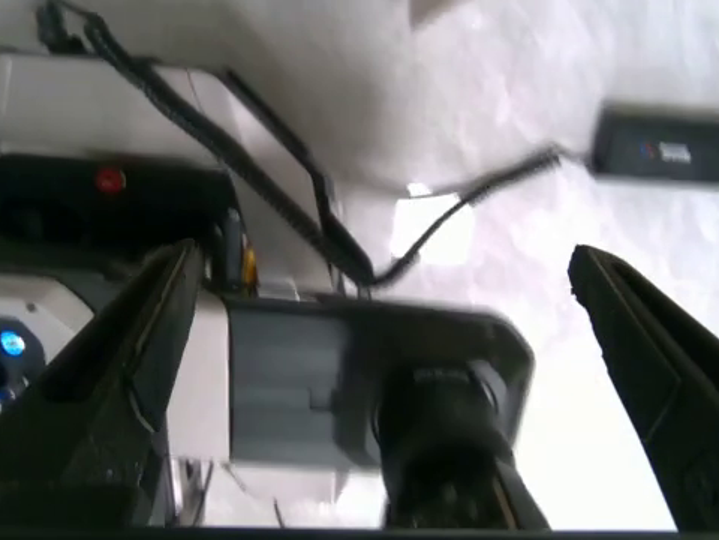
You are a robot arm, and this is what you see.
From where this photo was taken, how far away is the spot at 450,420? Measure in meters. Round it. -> 0.31 meters.
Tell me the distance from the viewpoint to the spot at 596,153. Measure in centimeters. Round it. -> 74 centimeters.
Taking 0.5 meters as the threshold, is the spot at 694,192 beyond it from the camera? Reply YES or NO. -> YES.
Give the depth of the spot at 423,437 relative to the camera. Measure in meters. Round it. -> 0.31 meters.
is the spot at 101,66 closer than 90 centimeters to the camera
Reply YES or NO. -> YES.
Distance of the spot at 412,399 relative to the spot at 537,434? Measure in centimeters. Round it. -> 72 centimeters.
